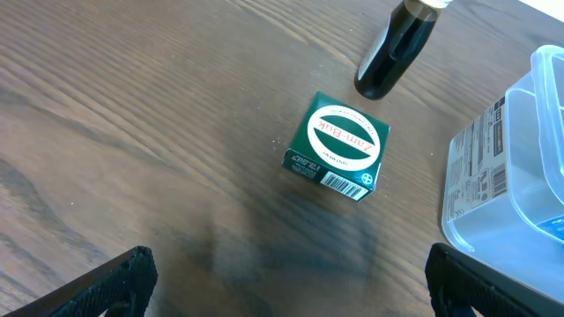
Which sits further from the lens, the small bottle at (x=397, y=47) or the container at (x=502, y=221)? small bottle
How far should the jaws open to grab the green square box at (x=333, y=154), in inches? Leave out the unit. 2.5
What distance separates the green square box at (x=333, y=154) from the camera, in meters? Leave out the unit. 0.198
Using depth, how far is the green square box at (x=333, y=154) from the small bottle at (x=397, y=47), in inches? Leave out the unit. 4.0
